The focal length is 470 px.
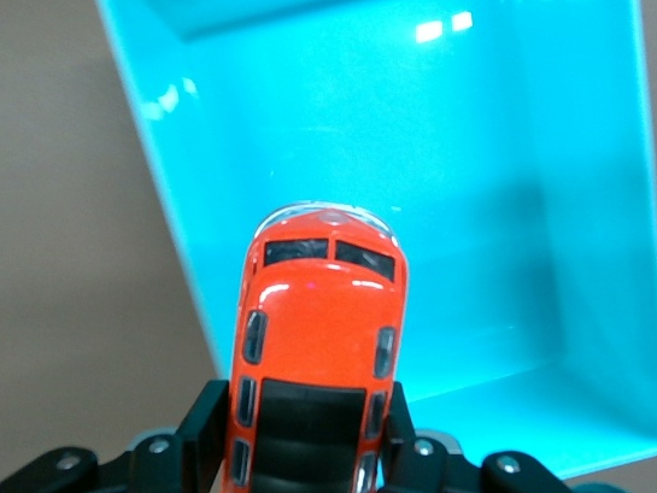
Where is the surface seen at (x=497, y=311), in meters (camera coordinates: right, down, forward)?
(0.128, 0.049, 0.351)

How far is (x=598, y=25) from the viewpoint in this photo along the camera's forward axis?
238mm

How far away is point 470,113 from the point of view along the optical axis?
31.9cm

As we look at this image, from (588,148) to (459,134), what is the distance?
83 millimetres

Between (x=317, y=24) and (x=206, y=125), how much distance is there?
0.099 m

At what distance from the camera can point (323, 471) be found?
126 millimetres

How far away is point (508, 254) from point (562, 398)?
0.107 meters

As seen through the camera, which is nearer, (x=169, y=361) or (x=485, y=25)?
(x=485, y=25)

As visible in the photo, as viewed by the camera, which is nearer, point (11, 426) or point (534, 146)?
point (534, 146)

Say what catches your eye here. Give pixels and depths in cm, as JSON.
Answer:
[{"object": "box", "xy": [599, 187], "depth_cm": 27.0}, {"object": "bus", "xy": [316, 342], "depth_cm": 12.2}]

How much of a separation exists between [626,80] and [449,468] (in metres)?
0.220

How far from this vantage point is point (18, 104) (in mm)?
304

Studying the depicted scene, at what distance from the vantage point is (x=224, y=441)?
0.492ft

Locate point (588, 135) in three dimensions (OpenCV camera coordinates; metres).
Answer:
(0.153, -0.065, 0.267)

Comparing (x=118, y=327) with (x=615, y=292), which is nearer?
(x=615, y=292)

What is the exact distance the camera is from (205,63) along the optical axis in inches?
11.96

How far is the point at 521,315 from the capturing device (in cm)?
35.2

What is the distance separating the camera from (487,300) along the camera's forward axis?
349 millimetres
